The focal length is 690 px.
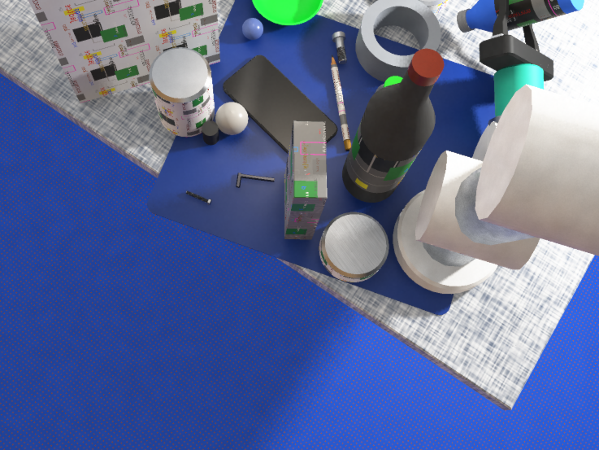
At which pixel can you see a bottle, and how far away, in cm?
[526,2], 87.1 cm

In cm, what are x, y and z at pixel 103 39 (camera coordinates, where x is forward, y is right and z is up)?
(80.3, -22.8, 21.6)

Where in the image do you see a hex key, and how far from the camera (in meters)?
[251,176], 0.904 meters

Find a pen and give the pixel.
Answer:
(340, 105)

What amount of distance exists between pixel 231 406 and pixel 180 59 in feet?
3.356

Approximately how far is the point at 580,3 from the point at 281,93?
0.395 meters

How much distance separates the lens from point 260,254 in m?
1.742

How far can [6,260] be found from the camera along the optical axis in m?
1.688

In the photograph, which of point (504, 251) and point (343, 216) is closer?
point (504, 251)

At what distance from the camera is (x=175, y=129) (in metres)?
0.894

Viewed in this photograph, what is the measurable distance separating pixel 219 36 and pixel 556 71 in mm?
482

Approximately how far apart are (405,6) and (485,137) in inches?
8.45

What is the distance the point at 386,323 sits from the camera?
872 millimetres

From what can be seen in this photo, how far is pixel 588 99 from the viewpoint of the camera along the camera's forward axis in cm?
98.3

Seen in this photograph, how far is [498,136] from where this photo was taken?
0.542m

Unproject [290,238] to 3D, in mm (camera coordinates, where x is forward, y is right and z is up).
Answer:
(887, -11, -18)

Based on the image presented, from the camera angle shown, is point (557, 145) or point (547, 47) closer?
point (557, 145)

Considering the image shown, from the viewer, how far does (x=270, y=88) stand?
0.938 meters

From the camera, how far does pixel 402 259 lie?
2.853 ft

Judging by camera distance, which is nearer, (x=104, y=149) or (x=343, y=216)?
(x=343, y=216)
